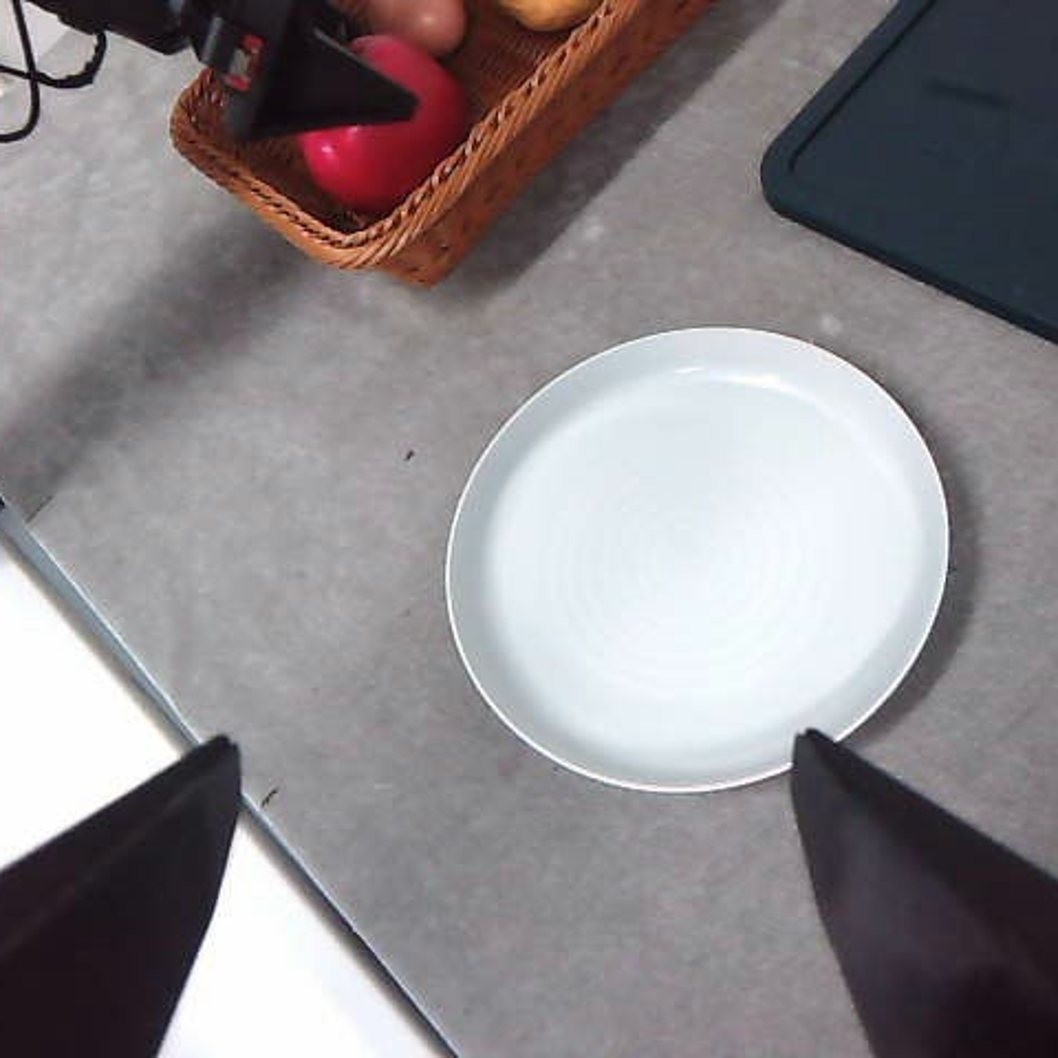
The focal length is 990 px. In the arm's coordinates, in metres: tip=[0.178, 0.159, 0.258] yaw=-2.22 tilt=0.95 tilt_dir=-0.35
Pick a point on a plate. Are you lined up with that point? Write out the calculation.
Plate: at (697, 554)
Spot straight below the gripper: (793, 969)
Gap right in the picture ≈ -0.015 m
Gap up in the picture ≈ 0.144 m
Picture right, in the arm's axes = (cos(yaw), sin(yaw)) = (cos(-2.22), sin(-2.22)) = (-0.605, -0.797)
Picture up, in the arm's axes = (-sin(yaw), cos(yaw)) = (0.797, -0.605)
Move = gap right · picture right + gap up · picture up = -0.015 · (-0.605, -0.797) + 0.144 · (0.797, -0.605) = (0.124, -0.075) m
Goal = tip + move = (0.178, 0.159) + (0.124, -0.075) = (0.302, 0.084) m
Distance to move = √(0.124² + (-0.075)²) = 0.145 m
Lined up (within 0.02 m)? 0.145 ≥ 0.02, so no
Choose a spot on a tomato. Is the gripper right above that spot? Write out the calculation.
Tomato: at (378, 133)
Spot straight below the gripper: (793, 969)
Gap right in the picture ≈ -0.130 m
Gap up in the picture ≈ 0.341 m
Picture right, in the arm's axes = (cos(yaw), sin(yaw)) = (cos(-2.22), sin(-2.22)) = (-0.605, -0.797)
Picture up, in the arm's axes = (-sin(yaw), cos(yaw)) = (0.797, -0.605)
Move = gap right · picture right + gap up · picture up = -0.130 · (-0.605, -0.797) + 0.341 · (0.797, -0.605) = (0.350, -0.103) m
Goal = tip + move = (0.178, 0.159) + (0.350, -0.103) = (0.528, 0.056) m
Distance to move = √(0.350² + (-0.103)²) = 0.365 m
Lined up (within 0.02 m)? 0.365 ≥ 0.02, so no
